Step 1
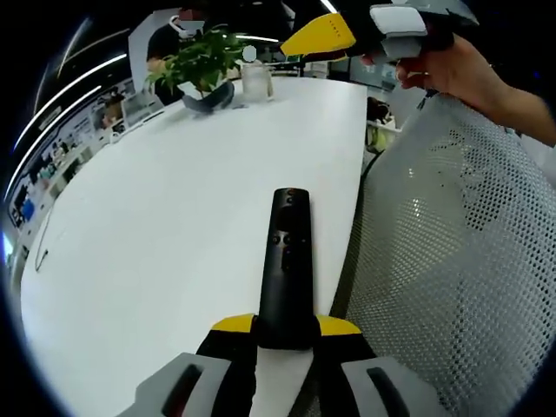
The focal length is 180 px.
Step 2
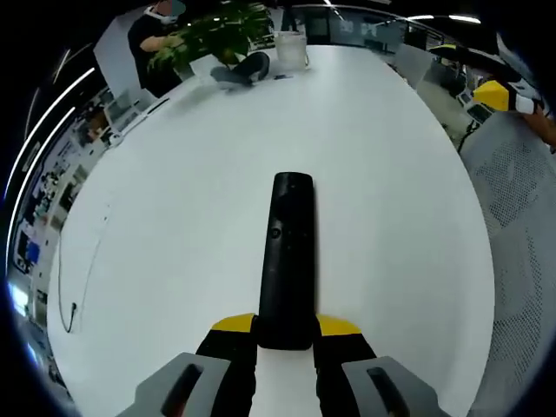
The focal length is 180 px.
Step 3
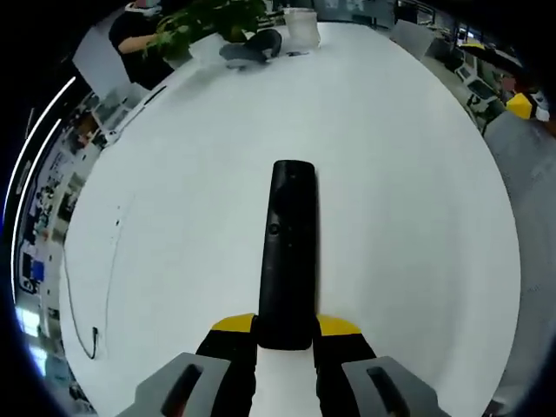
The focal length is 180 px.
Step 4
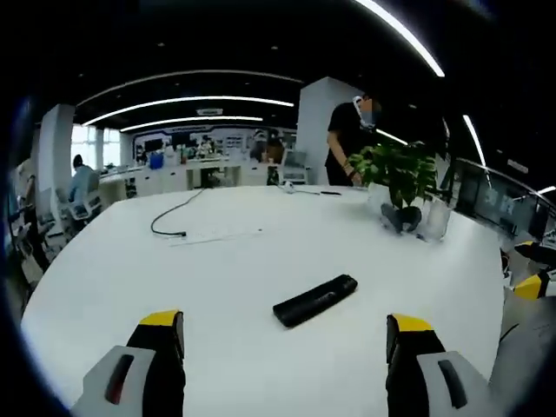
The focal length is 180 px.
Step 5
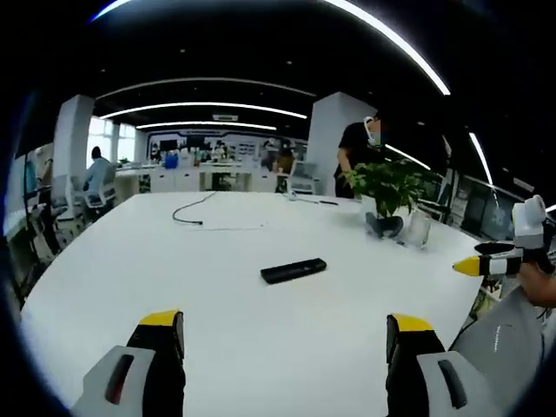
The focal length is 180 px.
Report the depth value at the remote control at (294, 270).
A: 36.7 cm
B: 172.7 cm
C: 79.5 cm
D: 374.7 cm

A

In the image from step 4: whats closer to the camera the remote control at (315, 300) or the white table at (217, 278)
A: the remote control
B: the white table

A

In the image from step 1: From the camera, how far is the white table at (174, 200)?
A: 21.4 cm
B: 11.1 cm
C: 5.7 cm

A

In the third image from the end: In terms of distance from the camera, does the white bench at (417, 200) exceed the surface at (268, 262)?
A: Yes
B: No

A

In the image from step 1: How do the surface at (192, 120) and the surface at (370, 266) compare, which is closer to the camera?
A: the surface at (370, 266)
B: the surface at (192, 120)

A

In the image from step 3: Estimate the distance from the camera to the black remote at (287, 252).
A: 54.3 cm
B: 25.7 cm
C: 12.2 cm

C

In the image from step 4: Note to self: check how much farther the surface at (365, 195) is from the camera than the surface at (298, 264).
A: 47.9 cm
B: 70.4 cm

B

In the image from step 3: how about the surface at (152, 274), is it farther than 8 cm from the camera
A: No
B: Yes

B

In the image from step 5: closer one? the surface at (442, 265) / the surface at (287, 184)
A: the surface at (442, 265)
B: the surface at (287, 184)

A

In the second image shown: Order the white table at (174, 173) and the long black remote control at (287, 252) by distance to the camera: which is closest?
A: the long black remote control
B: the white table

A

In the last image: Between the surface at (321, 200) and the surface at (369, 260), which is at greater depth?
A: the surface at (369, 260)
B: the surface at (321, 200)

B

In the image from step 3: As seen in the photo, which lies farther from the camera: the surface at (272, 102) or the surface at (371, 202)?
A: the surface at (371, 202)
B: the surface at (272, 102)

B

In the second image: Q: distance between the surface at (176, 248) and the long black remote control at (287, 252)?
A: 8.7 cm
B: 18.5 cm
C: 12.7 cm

C

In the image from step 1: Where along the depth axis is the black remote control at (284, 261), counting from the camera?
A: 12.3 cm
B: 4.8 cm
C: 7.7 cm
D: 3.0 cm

A

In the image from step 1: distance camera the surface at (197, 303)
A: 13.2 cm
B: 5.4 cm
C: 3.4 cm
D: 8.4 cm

A

